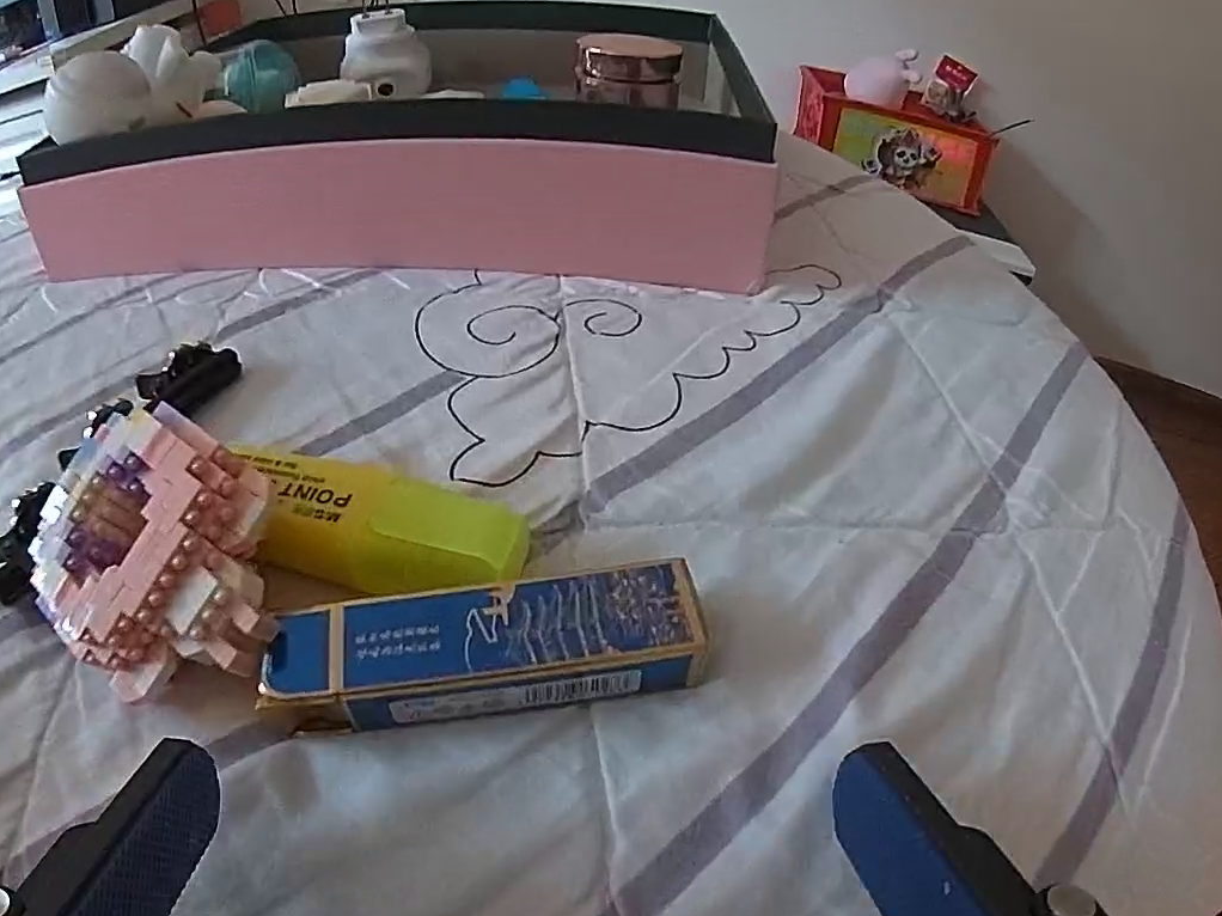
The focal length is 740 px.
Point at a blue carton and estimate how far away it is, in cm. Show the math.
Pixel: (496, 651)
Endpoints: (258, 680), (704, 620)
Apparent size = sqrt((704 - 258)^2 + (680 - 620)^2) = 450 px
Physical size: about 8.0 cm
Distance = focal length * physical size / apparent size = 740 * 8.0 / 450 = 13.2 cm
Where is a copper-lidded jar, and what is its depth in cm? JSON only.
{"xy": [630, 69], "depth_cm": 25.3}
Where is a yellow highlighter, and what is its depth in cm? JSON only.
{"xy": [380, 517], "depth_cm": 14.5}
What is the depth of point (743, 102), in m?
0.233
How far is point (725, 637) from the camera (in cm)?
13.9
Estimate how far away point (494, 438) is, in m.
0.179
